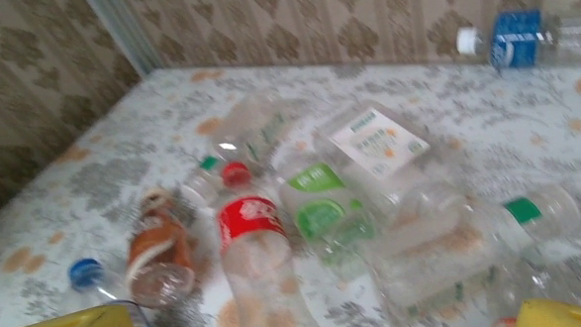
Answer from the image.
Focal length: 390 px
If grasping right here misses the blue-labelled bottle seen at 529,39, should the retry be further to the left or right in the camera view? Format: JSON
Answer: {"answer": "right"}
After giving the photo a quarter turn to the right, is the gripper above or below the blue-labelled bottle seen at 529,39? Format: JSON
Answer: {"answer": "above"}
